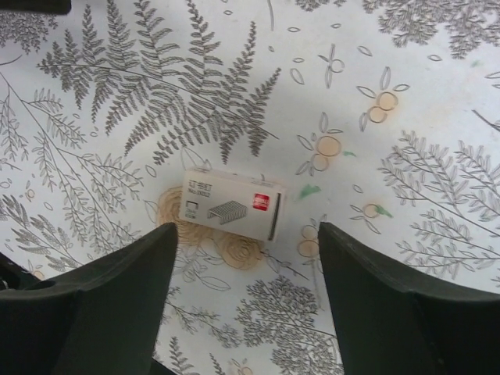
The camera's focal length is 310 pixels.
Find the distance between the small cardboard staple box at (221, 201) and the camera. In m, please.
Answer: 0.172 metres
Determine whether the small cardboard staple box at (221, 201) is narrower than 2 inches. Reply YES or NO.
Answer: YES
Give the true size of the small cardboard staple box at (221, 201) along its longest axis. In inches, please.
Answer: 2.3 inches
